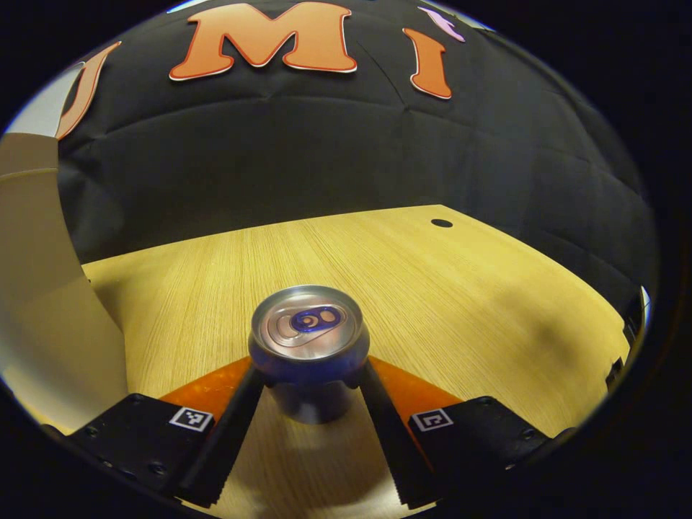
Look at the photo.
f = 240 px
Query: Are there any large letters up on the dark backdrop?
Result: Yes, there are.
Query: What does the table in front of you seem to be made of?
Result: Light wood or wood laminate
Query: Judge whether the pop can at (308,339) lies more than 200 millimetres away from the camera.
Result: no
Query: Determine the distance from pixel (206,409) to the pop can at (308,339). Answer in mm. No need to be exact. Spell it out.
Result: sixty-four millimetres
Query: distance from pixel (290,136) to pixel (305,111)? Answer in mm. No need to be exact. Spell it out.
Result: seventy-two millimetres
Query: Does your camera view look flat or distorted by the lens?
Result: Distorted, with a fisheye curve
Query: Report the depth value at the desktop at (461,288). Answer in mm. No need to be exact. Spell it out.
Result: three hundred eighteen millimetres
